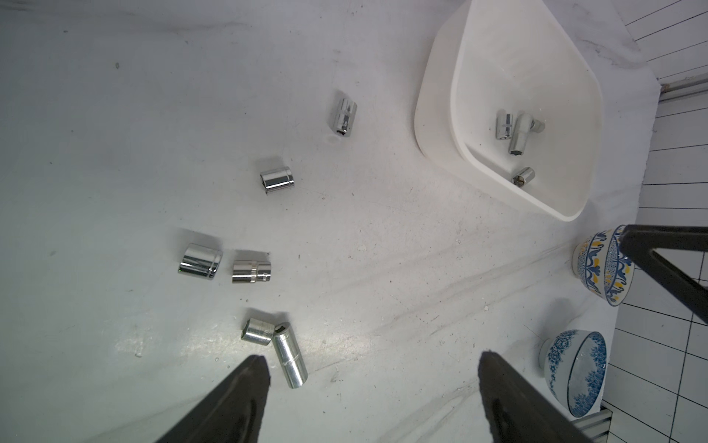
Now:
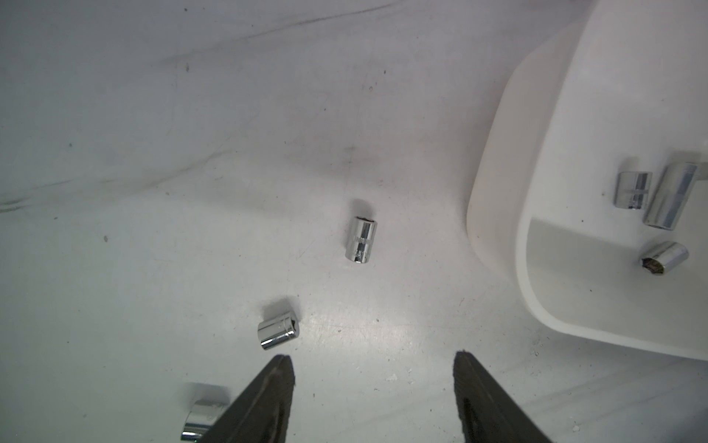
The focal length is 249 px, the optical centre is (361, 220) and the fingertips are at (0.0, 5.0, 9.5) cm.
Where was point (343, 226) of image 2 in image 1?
[329, 109]
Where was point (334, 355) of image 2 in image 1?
[317, 221]
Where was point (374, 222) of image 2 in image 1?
[355, 103]
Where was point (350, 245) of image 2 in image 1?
[336, 120]
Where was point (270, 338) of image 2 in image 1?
[273, 183]
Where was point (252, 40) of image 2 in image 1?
out of view
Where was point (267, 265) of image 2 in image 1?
[268, 127]
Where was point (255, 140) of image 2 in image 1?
[267, 23]
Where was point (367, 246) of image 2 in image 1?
[349, 121]
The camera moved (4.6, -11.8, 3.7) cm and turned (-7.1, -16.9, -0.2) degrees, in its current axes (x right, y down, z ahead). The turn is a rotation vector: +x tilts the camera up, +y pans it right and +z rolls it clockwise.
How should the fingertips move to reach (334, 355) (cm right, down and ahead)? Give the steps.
In image 1: (317, 221)
Lens distortion: small
Corrected for the turn = (317, 221) rotated by (7.1, 16.9, 0.2) degrees = (391, 190)
Disparity in y = 190 - 355 = -165 px
Pixels from centre = 190 - 220 = -30 px
Depth = (focal length * move down - pixels from centre * move ahead) / disparity = (249 * (-11.8) - (-30) * 3.7) / (-165) = (-2938.2 - (-111)) / (-165) = -2827.2 / (-165) = 17.1 cm
Right of the camera ~ -1.9 cm
Down from the camera ~ 8.6 cm
Offset = (right, down, depth) - fingertips = (-1.9, 8.6, 17.1) - (0.0, 5.0, 9.5) = (-1.9, 3.6, 7.6) cm
Between the fingers? no
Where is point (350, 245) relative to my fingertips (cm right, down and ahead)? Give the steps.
In image 1: (336, 120)
Lens distortion: small
Corrected for the turn = (336, 120) rotated by (7.1, 16.9, 0.2) degrees = (411, 80)
Disparity in y = 80 - 245 = -165 px
Pixels from centre = 80 - 220 = -140 px
Depth = (focal length * move down - pixels from centre * move ahead) / disparity = (249 * (-11.8) - (-140) * 3.7) / (-165) = (-2938.2 - (-518)) / (-165) = -2420.2 / (-165) = 14.7 cm
Right of the camera = (x - centre x) * depth / focal length = (350 - 361) * 14.7 / 249 = -0.6 cm
Down from the camera = (y - centre y) * depth / focal length = (245 - 220) * 14.7 / 249 = 1.5 cm
Offset = (right, down, depth) - fingertips = (-0.6, 1.5, 14.7) - (0.0, 5.0, 9.5) = (-0.6, -3.5, 5.2) cm
Between the fingers? no
